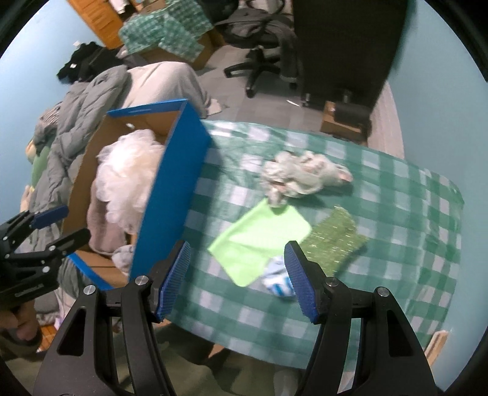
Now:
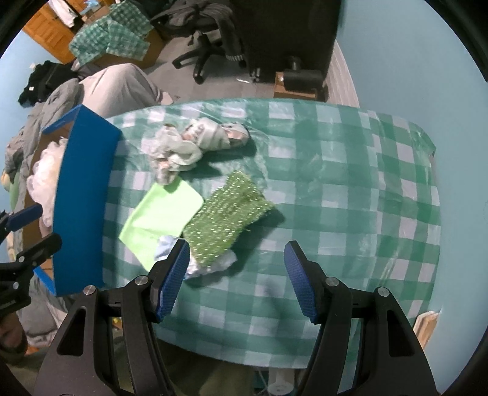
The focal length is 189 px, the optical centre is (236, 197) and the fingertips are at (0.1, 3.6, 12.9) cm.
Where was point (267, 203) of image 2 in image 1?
[363, 236]
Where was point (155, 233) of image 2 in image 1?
[256, 251]
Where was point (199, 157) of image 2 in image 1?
[318, 190]
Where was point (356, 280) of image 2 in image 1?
[402, 299]
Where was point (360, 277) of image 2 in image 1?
[405, 297]
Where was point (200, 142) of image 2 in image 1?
[319, 177]
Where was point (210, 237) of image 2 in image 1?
[323, 260]
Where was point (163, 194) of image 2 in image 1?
[268, 214]
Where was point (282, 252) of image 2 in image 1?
[361, 275]
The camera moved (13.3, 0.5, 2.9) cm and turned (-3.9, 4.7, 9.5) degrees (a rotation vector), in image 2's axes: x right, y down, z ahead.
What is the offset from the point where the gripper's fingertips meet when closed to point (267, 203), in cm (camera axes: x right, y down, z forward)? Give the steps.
Match in image 1: (363, 236)
Lens distortion: too large to triangulate
Estimated depth ≈ 20.7 cm
Right of the camera = (x - centre x) * depth / focal length = (267 - 236) * 20.7 / 189 = 3.4 cm
Down from the camera = (y - centre y) * depth / focal length = (203 - 197) * 20.7 / 189 = 0.7 cm
Offset = (right, down, depth) - fingertips = (3.4, 0.7, 20.7) - (0.1, 3.6, 12.9) = (3.3, -2.9, 7.8) cm
Would closing now pinch that exact spot? no
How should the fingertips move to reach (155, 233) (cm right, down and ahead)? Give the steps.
Match in image 1: (256, 251)
Lens distortion: too large to triangulate
Estimated depth ≈ 25.0 cm
Right of the camera ≈ -11.6 cm
Down from the camera ≈ 5.2 cm
Offset = (right, down, depth) - fingertips = (-11.6, 5.2, 25.0) - (0.1, 3.6, 12.9) = (-11.7, 1.6, 12.1) cm
Would closing now pinch that exact spot? no
